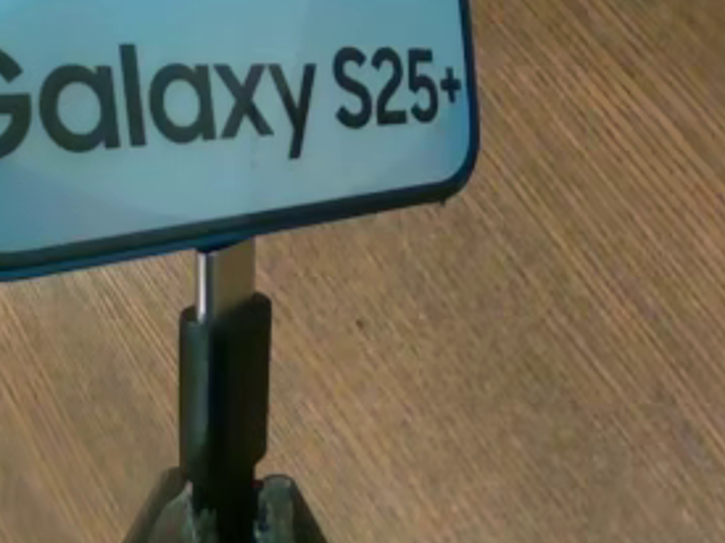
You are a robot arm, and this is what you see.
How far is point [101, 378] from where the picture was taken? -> 22.3 centimeters
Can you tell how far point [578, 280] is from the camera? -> 20.7 centimeters
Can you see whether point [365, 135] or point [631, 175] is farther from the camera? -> Point [631, 175]
